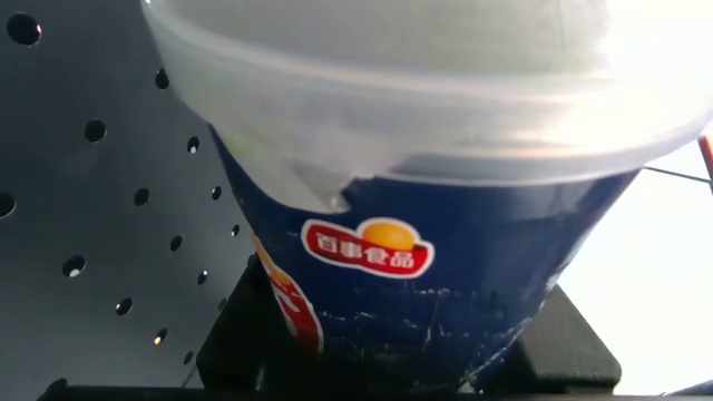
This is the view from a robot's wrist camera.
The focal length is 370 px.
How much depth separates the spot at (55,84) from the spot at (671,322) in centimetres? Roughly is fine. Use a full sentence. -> Along the optical axis, the spot at (671,322) is offset behind the spot at (55,84) by 15 cm.
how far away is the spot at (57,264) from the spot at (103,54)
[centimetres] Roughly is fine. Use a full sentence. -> The actual distance between the spot at (103,54) and the spot at (57,264) is close to 5 cm.
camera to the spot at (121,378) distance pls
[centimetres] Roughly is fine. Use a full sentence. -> The spot at (121,378) sits 11 cm from the camera.
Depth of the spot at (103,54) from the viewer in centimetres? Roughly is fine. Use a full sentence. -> The depth at the spot at (103,54) is 8 cm.
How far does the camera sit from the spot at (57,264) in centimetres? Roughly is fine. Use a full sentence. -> From the lens, the spot at (57,264) is about 8 cm away.
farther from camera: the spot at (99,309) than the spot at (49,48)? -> Yes
